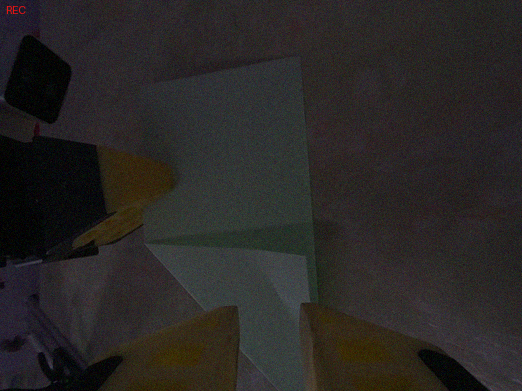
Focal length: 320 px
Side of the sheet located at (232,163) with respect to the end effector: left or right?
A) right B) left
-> B
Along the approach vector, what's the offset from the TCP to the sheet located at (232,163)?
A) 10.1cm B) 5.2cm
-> A
